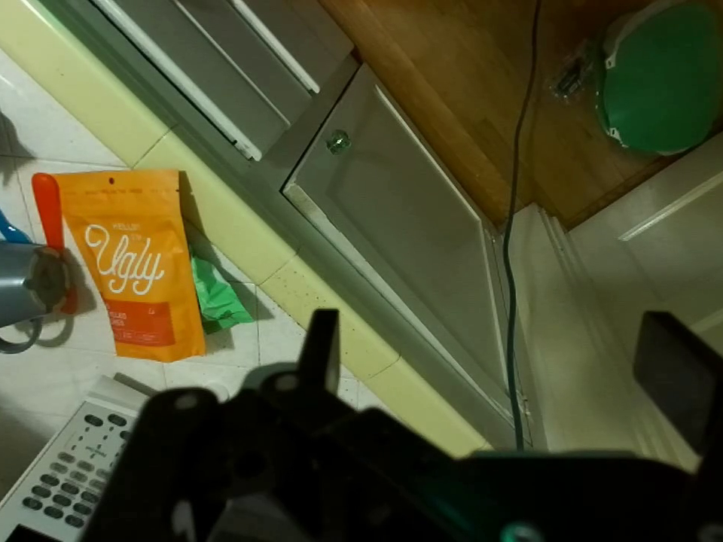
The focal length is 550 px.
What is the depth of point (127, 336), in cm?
52.5
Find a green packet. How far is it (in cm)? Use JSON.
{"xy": [218, 297], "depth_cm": 50.6}
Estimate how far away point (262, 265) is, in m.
0.52
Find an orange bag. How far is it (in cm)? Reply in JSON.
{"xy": [135, 264], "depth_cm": 50.0}
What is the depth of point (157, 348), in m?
0.52
